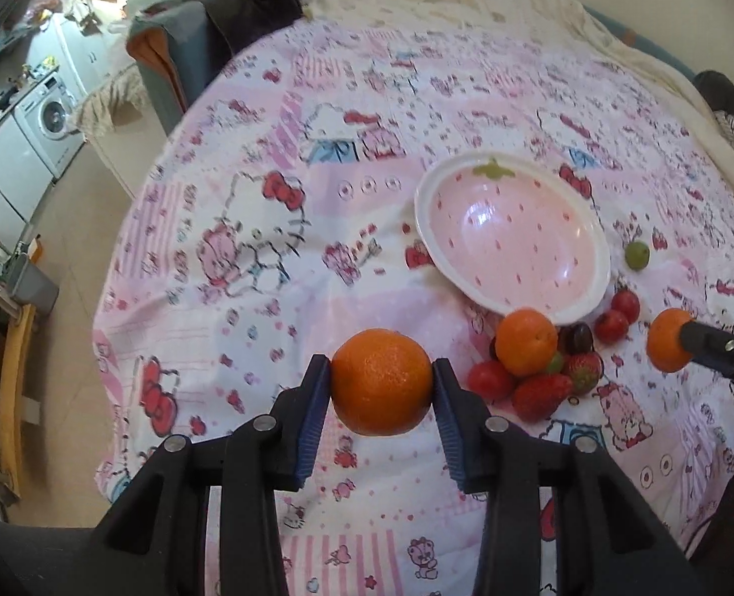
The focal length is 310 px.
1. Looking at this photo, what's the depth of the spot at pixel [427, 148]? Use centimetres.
29.4 centimetres
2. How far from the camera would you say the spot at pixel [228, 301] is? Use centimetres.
20.7 centimetres
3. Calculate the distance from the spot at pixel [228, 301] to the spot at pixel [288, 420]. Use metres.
0.152 metres
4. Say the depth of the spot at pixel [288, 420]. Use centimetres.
8.0 centimetres
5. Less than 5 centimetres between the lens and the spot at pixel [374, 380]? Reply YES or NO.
NO
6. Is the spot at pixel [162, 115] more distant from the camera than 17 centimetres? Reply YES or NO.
YES
